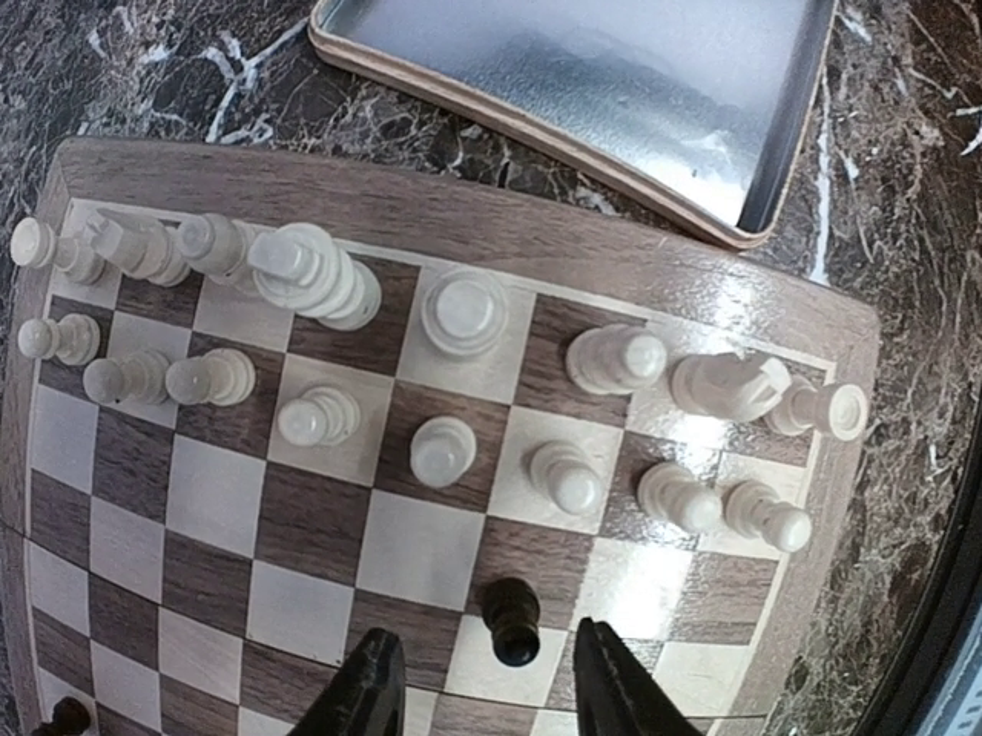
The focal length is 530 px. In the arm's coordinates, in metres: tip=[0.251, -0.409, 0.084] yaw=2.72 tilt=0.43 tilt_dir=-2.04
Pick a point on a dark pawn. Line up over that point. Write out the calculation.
Dark pawn: at (510, 606)
Going straight down, the gripper lands at: (486, 572)
Offset right in the image ≈ 0.005 m
Offset up in the image ≈ -0.004 m
Image right, in the arm's axes = (cos(yaw), sin(yaw)) = (cos(2.72), sin(2.72)) = (-0.912, 0.409)
Image up, in the arm's axes = (-sin(yaw), cos(yaw)) = (-0.409, -0.912)
Move = offset right × image right + offset up × image up = 0.005 × (-0.912, 0.409) + (-0.004) × (-0.409, -0.912) = (-0.003, 0.006) m
Target = tip + move = (0.251, -0.409) + (-0.003, 0.006) = (0.248, -0.403) m
Length of the move = √((-0.003)² + 0.006²) = 0.007 m
Lined up already (within 0.02 m)? 0.007 < 0.02, so yes
